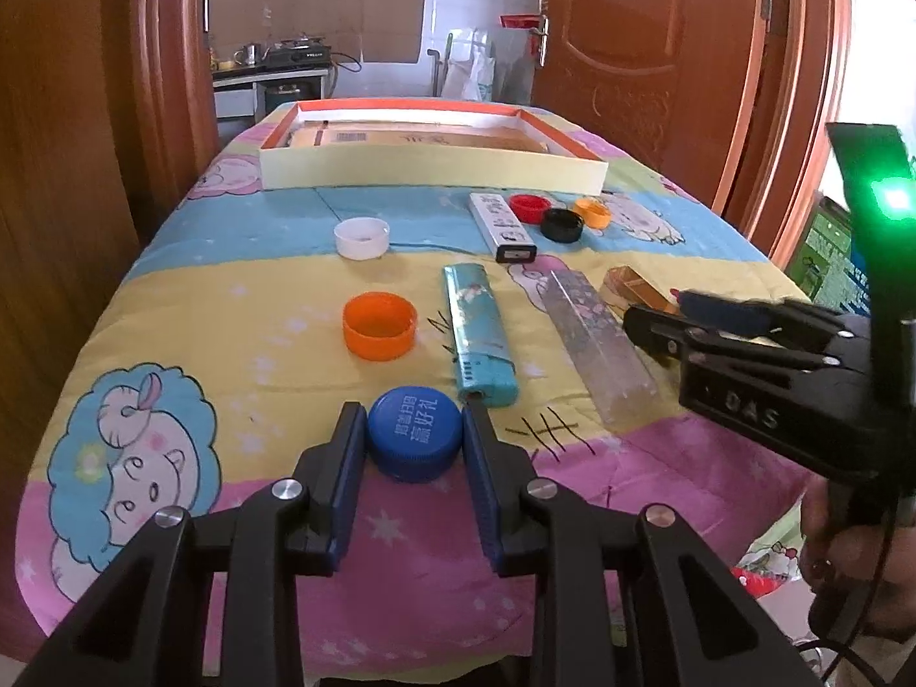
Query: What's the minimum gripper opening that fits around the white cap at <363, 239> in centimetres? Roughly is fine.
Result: Approx. 3cm
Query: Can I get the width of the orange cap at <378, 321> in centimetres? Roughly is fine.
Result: Approx. 3cm
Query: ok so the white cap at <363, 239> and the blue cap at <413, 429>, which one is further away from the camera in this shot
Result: The white cap
